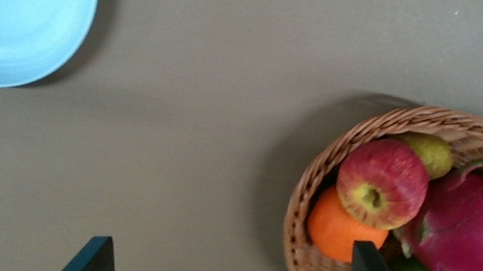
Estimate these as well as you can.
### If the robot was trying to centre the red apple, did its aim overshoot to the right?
no

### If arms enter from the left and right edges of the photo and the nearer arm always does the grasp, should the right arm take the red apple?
yes

